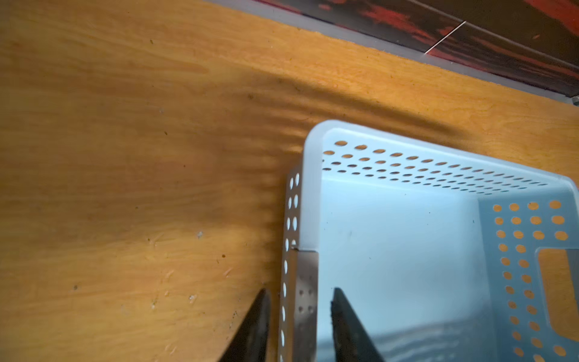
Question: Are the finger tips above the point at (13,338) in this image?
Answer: yes

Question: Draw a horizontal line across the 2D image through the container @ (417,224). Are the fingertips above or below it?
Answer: below

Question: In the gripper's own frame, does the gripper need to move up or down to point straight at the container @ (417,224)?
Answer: down

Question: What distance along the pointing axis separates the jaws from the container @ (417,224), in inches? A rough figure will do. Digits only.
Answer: 5

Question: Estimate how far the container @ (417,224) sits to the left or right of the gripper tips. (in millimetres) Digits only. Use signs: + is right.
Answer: 136

